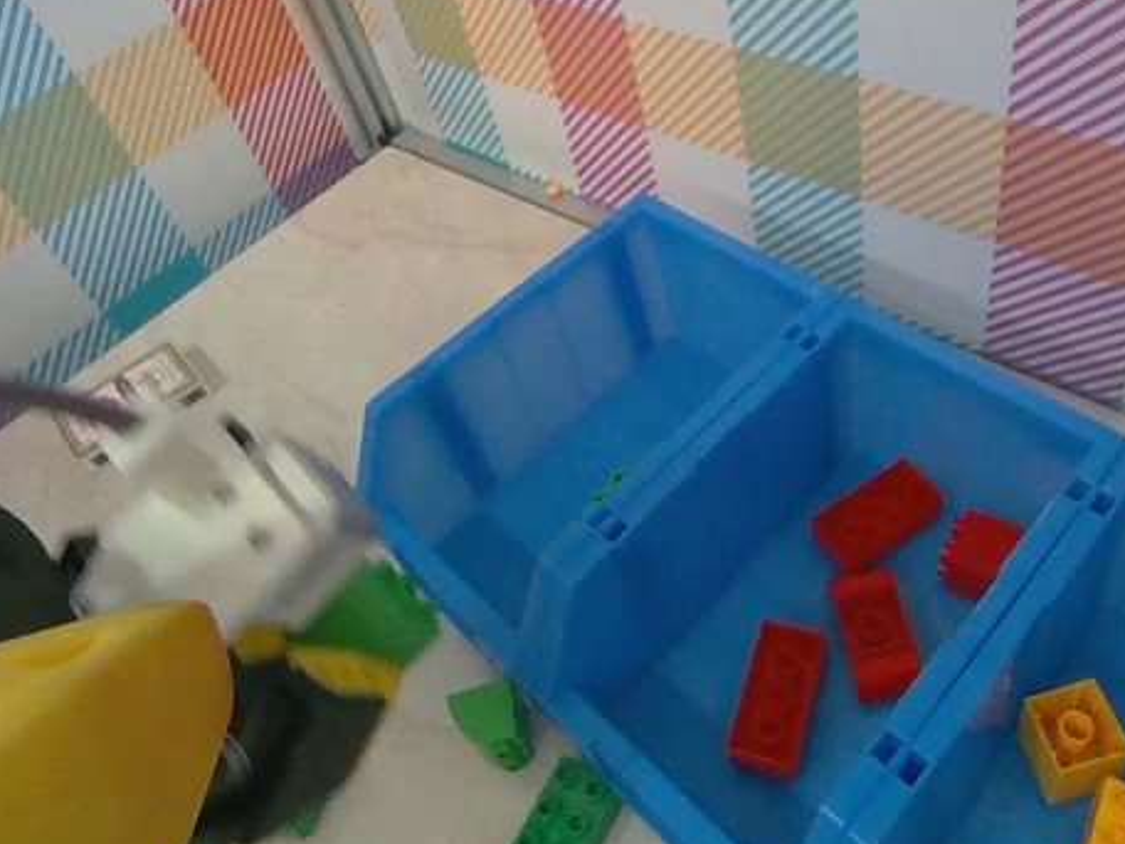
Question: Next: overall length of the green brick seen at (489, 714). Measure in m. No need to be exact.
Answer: 0.04 m end to end.

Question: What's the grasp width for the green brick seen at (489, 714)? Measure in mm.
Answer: 28 mm or so.

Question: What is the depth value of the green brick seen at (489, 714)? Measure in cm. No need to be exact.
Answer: I'd estimate 46 cm.

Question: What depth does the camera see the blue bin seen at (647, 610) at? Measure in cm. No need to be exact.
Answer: Roughly 46 cm.

